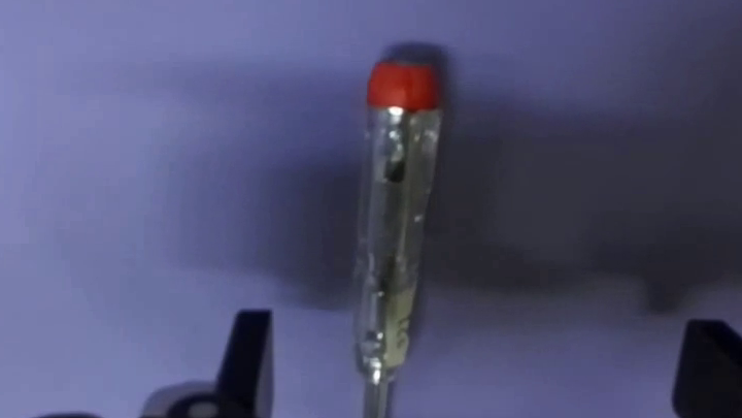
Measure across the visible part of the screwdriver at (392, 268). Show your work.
Physical span ≈ 1.5 cm
Edge pixels: (356, 266), (419, 270)
Span in the image = √((419 - 356)² + (270 - 266)²) = 63 px
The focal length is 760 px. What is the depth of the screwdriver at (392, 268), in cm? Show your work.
Depth = focal length × physical span / span in the image = 760 × 1.5 / 63 = 18.1 cm
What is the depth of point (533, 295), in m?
0.19
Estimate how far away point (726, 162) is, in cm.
17.7
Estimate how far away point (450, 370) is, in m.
0.20
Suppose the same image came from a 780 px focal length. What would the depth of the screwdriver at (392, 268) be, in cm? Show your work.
Depth = focal length × physical span / span in the image = 780 × 1.5 / 63 = 18.6 cm
